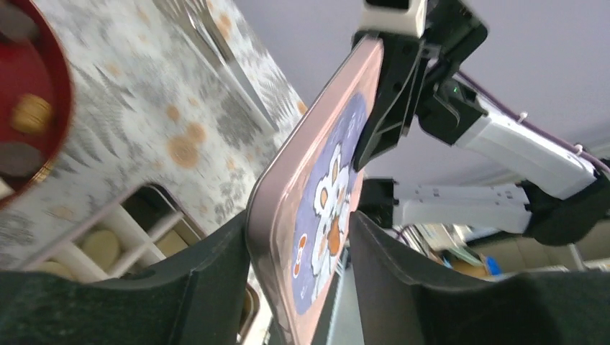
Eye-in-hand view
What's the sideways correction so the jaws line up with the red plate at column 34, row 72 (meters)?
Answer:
Something like 0.250 m left.
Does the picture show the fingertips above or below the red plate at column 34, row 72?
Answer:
In the picture, the fingertips are below the red plate at column 34, row 72.
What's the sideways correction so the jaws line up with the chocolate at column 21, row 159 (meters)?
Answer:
Something like 0.220 m left.
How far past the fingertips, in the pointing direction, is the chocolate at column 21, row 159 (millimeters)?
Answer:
81 mm in the pointing direction.
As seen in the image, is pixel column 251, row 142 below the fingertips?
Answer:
No.
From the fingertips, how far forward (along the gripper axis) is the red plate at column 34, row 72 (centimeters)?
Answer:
Roughly 17.3 cm ahead of the tips.
